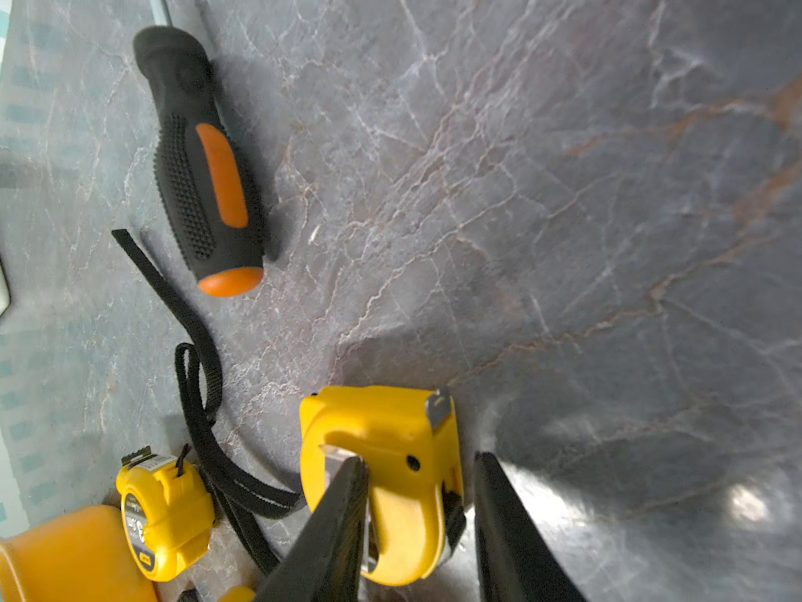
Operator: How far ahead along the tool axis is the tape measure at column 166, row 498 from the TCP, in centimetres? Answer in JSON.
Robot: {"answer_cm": 5.0}
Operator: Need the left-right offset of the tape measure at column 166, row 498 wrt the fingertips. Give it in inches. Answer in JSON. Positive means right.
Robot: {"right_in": -5.3}
